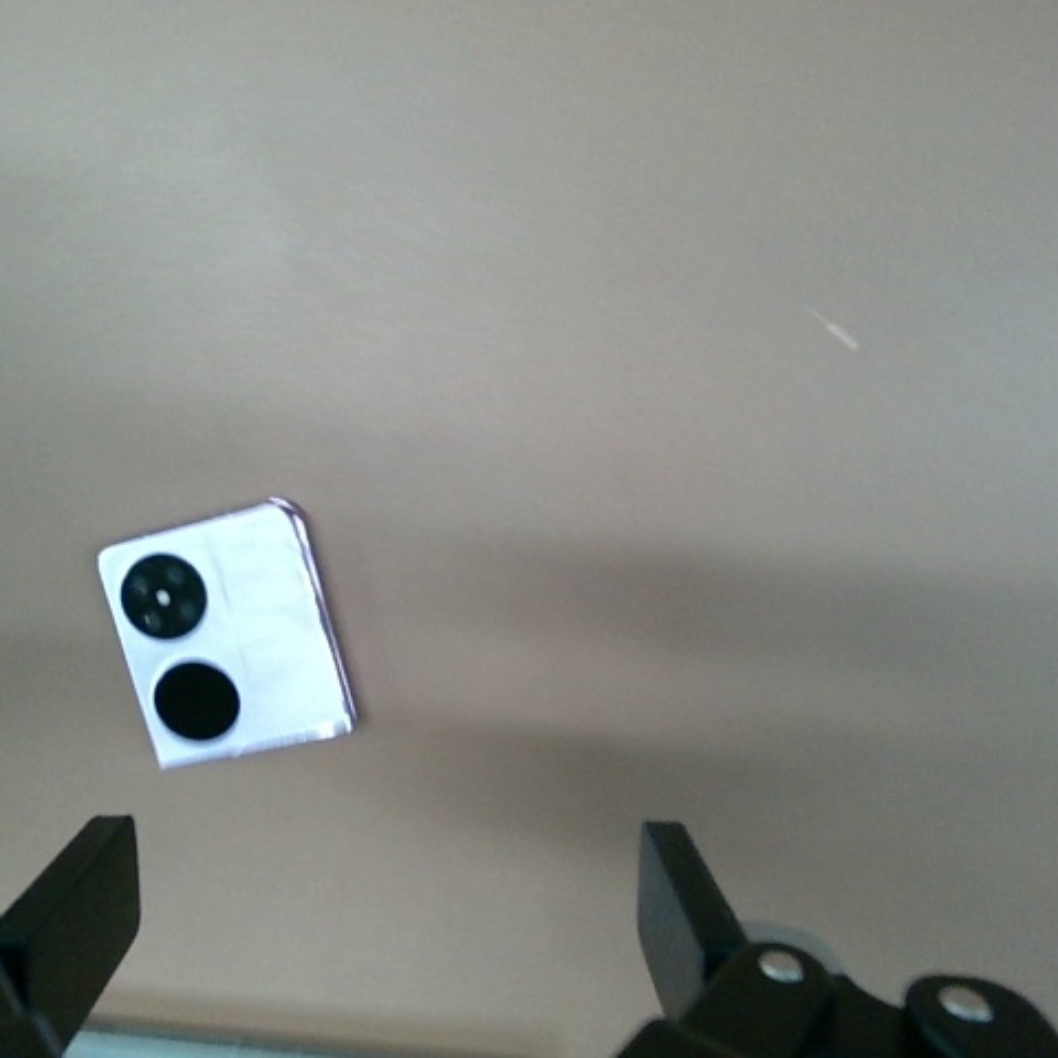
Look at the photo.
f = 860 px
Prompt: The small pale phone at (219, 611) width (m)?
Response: My estimate is 0.077 meters.

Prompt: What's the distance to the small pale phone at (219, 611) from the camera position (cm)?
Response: 30.3 centimeters, roughly.

